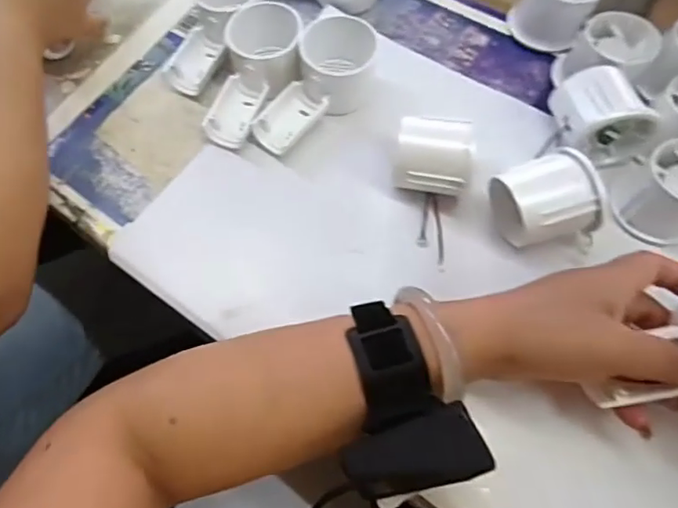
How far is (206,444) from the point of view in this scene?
0.954 feet

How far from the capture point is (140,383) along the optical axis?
290 millimetres

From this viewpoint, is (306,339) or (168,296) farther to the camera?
(168,296)

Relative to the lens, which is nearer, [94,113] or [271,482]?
[94,113]

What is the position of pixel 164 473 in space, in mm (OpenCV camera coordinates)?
(-93, 115, 285)

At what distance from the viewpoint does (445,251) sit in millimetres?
396

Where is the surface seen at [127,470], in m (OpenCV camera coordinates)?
(-0.109, 0.111, 0.274)

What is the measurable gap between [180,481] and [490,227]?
263 mm

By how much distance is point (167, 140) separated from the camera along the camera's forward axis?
41.6 centimetres

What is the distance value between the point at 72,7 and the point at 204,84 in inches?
4.67

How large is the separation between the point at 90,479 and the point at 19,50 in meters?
0.280

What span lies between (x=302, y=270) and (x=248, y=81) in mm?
165

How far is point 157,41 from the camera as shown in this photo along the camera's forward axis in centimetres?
45.8

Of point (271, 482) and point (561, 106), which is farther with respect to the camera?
point (271, 482)

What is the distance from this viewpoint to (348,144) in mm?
429

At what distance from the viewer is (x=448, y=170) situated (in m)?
0.375

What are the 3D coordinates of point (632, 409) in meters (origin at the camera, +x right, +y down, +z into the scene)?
(0.155, 0.082, 0.334)

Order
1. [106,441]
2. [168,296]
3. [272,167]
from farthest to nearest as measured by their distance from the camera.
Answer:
[272,167] > [168,296] > [106,441]

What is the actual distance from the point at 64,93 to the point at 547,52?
0.405 meters

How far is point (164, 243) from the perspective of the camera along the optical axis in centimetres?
38.2

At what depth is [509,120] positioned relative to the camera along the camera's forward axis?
427mm

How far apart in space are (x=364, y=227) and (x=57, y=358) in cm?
39.6

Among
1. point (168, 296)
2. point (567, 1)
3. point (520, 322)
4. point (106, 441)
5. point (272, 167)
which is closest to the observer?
point (106, 441)
